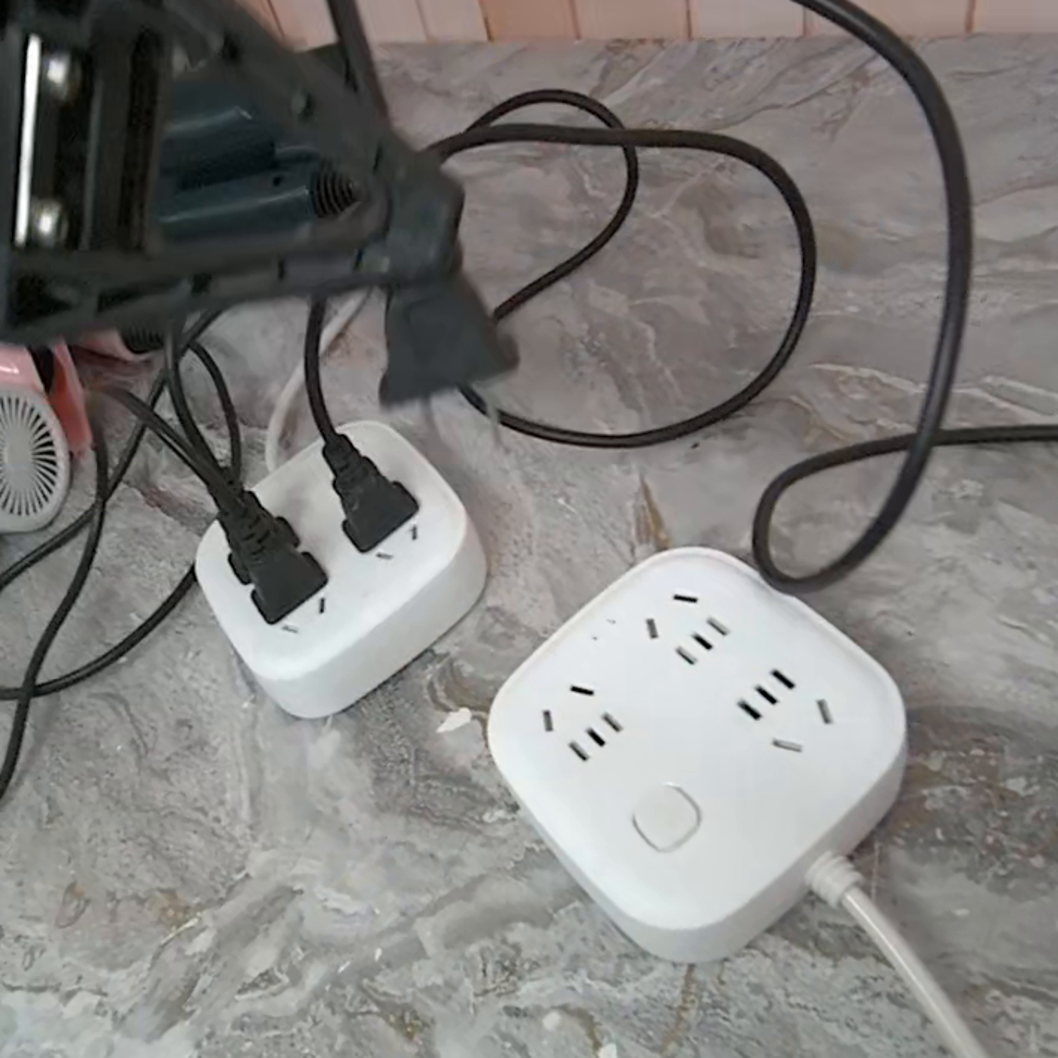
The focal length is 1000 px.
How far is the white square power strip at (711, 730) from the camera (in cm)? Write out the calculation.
Real size ≈ 10.0 cm
Opposite edges: (568, 867), (827, 622)
Size in pixels = sqrt((827 - 568)^2 + (867 - 622)^2) = 357 px
Distance = focal length * real size / size in pixels = 1000 * 10.0 / 357 = 28.0 cm
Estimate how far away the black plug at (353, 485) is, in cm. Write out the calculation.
Real size ≈ 3.9 cm
Opposite edges: (323, 450), (395, 534)
Size in pixels = sqrt((395 - 323)^2 + (534 - 450)^2) = 111 px
Distance = focal length * real size / size in pixels = 1000 * 3.9 / 111 = 35.1 cm
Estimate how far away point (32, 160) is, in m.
0.156
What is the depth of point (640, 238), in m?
0.457
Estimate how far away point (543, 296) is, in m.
0.461
